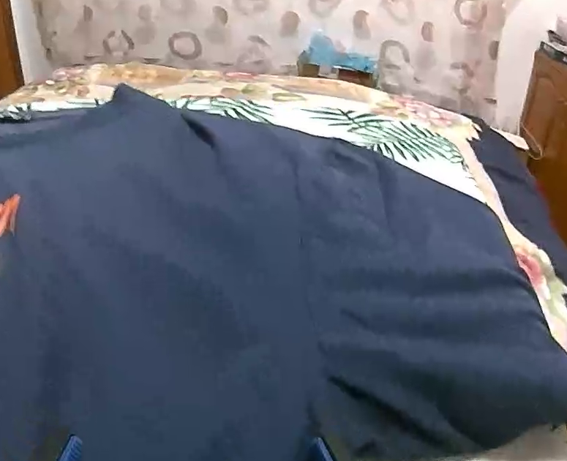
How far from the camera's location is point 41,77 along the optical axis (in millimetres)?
2049

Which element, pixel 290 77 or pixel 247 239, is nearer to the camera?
pixel 247 239

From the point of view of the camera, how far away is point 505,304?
18.7cm

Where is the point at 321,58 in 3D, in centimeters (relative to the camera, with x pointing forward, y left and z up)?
(180.1, -17.9, 72.0)

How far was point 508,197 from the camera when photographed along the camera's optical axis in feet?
2.981

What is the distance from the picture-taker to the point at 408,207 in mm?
250

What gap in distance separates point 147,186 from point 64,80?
1229 millimetres

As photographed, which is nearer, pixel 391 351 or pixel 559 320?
pixel 391 351

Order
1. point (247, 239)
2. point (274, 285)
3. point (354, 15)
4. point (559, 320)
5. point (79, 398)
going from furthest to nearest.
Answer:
point (354, 15) → point (559, 320) → point (247, 239) → point (274, 285) → point (79, 398)

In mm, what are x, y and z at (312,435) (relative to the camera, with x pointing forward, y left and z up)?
(127, -10, -61)

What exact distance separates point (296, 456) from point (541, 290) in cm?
68.0

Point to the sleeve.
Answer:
(515,355)

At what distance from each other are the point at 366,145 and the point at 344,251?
0.139 metres

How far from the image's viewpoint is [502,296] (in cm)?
19.3

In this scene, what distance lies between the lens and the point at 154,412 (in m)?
0.128

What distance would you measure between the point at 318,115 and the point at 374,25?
1671 mm

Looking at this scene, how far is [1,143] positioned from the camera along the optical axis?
303 mm

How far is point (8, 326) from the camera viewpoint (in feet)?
0.491
